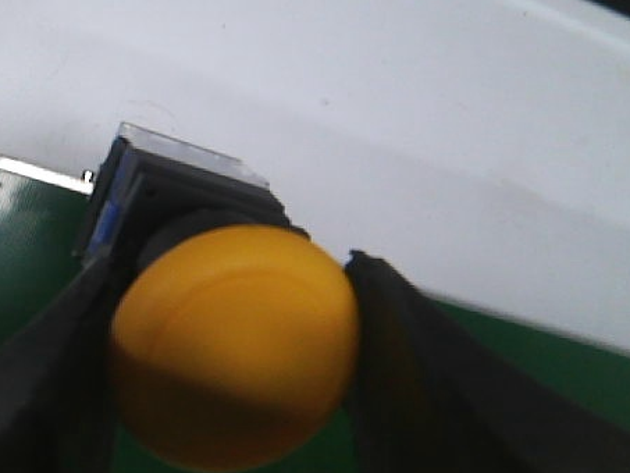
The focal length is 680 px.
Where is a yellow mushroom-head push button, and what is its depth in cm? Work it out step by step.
Position in the image: (238, 331)
Opposite edges: (111, 349), (356, 349)
Apparent size = 356 - 111 = 245 px
Real size ~ 3.8 cm
Distance = focal length * real size / apparent size = 680 * 3.8 / 245 = 10.5 cm
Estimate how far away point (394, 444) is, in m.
0.096
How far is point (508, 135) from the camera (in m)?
0.399
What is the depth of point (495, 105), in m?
0.399
